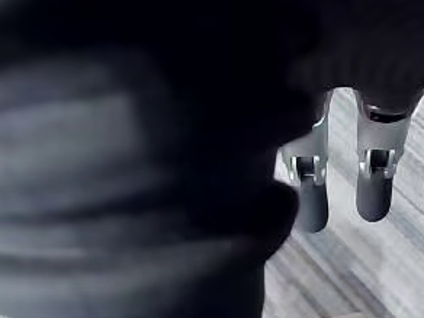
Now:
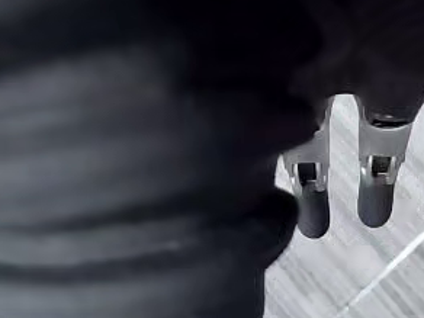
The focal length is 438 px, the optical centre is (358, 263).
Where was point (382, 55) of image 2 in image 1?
on the gripper
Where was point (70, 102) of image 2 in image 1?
on the gripper
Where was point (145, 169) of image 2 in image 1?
on the gripper
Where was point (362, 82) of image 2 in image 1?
on the gripper
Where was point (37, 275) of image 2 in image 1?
on the gripper
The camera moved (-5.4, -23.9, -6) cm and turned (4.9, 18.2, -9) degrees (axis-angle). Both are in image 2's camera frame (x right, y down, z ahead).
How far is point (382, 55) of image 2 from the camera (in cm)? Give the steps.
Same point in image 1: it moves with the camera, so can't triangulate
Estimated depth ≈ 7.4 cm
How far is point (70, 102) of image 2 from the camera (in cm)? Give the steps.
Same point in image 1: it moves with the camera, so can't triangulate
Estimated depth ≈ 4.0 cm
